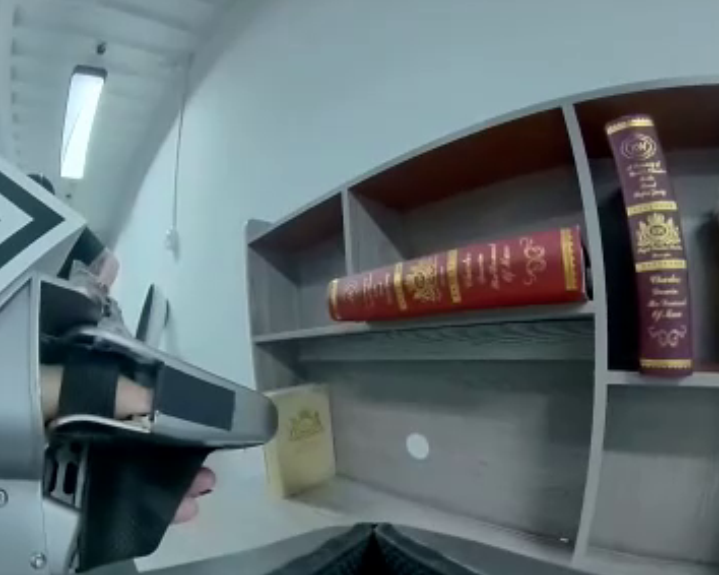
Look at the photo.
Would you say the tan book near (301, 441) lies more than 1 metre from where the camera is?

No

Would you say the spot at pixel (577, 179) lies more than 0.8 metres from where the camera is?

No

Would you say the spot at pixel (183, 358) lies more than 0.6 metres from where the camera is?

Yes

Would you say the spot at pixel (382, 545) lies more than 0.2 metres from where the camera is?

No

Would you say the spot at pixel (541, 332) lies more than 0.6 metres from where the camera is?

No

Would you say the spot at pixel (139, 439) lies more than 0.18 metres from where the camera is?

No

